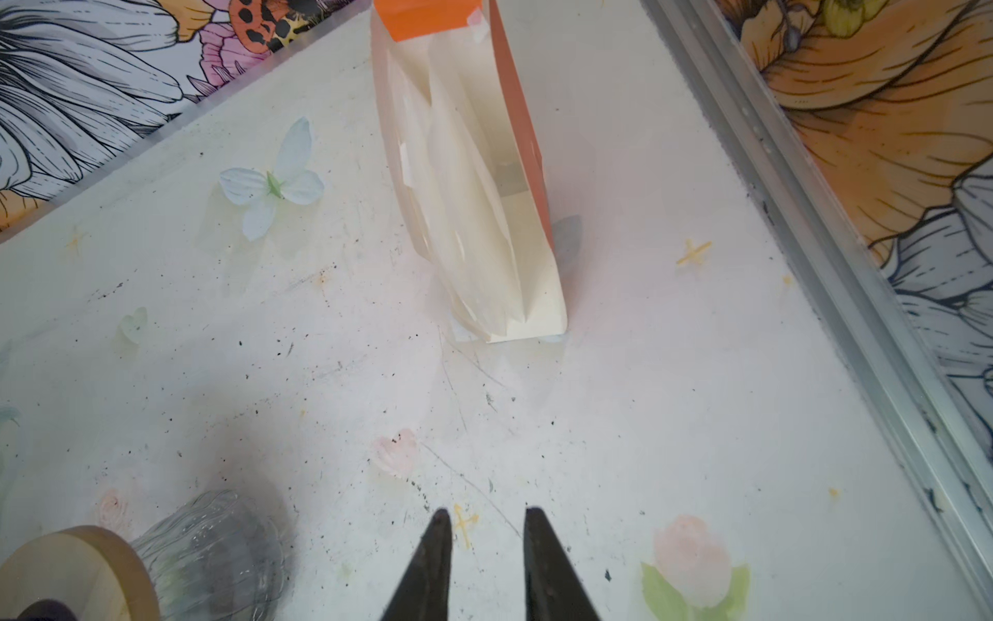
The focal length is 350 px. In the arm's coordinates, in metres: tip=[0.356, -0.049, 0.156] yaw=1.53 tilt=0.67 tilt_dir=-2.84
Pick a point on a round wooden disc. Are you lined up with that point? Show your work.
Round wooden disc: pixel (80, 567)
Where the gripper would land if lowered vertically: (538, 443)
Gap right in the picture ≈ -0.218 m
Gap up in the picture ≈ -0.048 m
Picture right, in the arm's axes = (cos(yaw), sin(yaw)) = (cos(1.53), sin(1.53)) = (0.041, 0.999)
Picture up, in the arm's axes = (-sin(yaw), cos(yaw)) = (-0.999, 0.041)
Move = gap right * picture right + gap up * picture up = -0.218 * (0.041, 0.999) + (-0.048) * (-0.999, 0.041) = (0.039, -0.220) m
New position = tip + move = (0.356, -0.049) + (0.039, -0.220) = (0.395, -0.269) m
Length of the move = sqrt(0.039^2 + (-0.220)^2) = 0.223 m
Lined up (within 0.02 m)? 0.223 >= 0.02, so no
